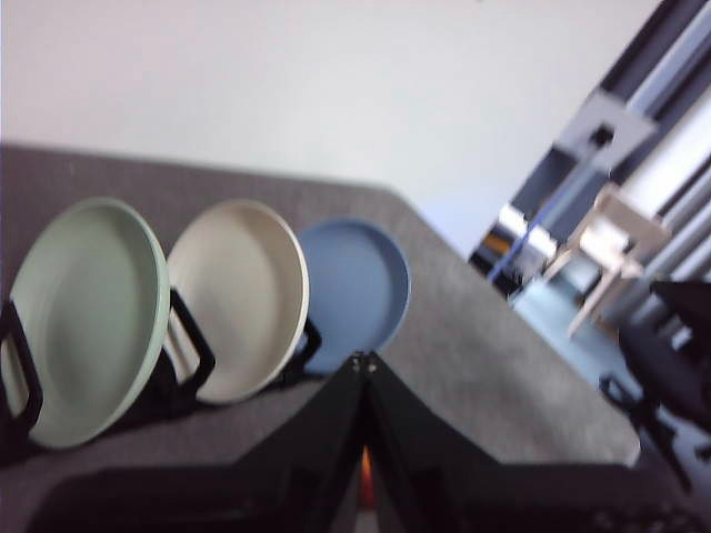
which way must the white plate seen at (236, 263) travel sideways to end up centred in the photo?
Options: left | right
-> right
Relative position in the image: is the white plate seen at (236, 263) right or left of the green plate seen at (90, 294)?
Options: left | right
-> right
